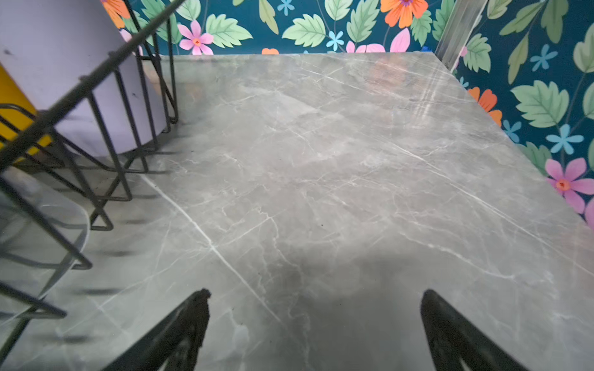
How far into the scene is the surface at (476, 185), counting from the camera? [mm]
198
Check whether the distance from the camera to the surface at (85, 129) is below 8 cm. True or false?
False
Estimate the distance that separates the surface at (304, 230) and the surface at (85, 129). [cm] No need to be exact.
19
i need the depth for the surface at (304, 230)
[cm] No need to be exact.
18
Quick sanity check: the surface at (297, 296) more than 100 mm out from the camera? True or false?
True
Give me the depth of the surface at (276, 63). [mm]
355
